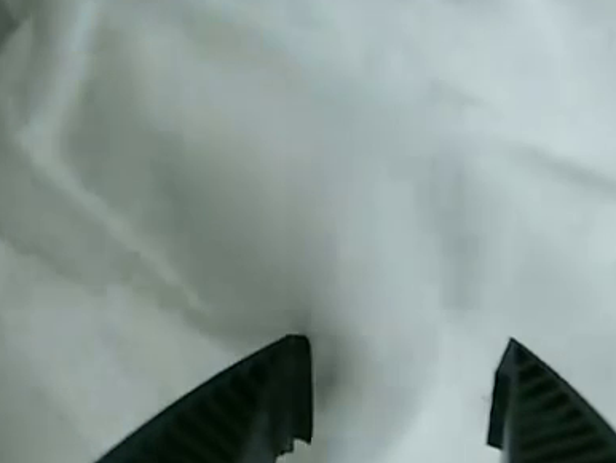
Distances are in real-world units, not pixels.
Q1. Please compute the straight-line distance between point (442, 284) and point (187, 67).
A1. Around 6.5 cm.

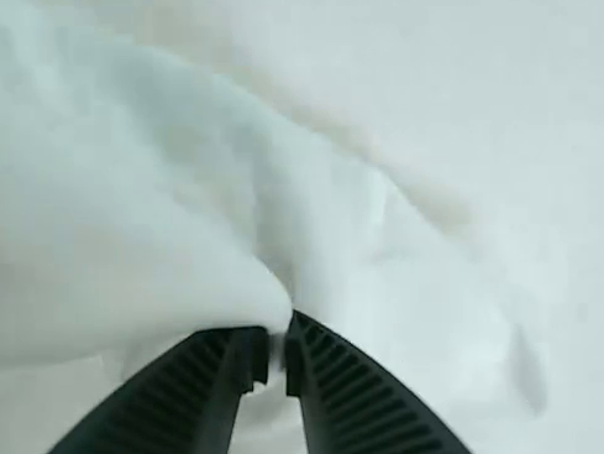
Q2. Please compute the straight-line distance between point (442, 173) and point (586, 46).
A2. Around 5.6 cm.

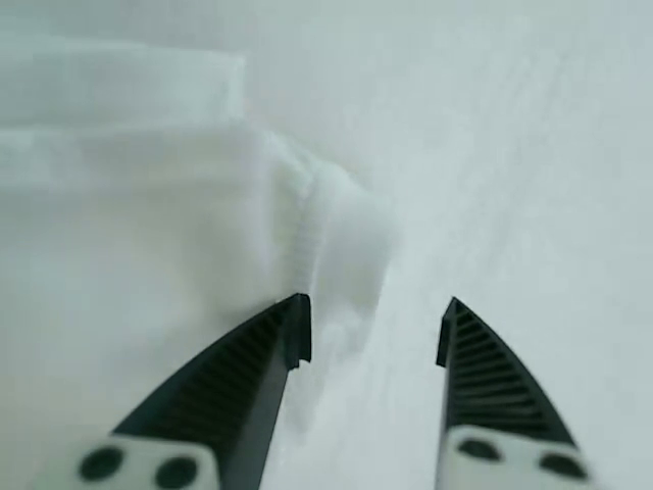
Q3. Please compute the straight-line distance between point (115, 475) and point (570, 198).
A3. Around 14.1 cm.

